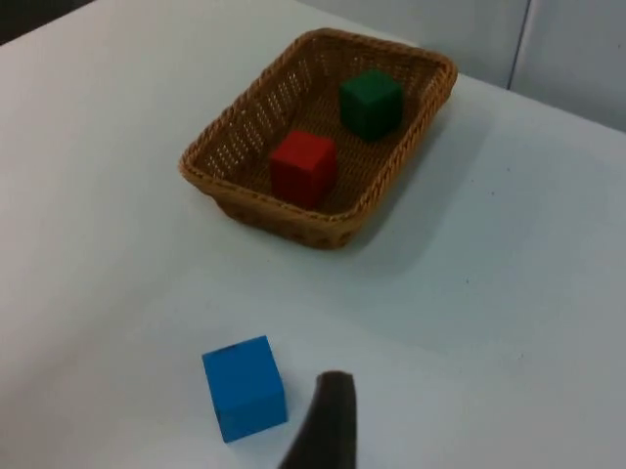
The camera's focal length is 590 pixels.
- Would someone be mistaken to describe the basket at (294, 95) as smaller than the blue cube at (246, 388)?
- Yes.
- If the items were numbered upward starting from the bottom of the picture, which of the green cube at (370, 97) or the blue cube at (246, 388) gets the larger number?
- The green cube.
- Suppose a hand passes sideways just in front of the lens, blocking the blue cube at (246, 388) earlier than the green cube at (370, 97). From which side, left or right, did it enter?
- Left.
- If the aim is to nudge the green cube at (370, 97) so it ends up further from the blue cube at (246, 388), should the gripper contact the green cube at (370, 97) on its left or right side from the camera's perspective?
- Left.
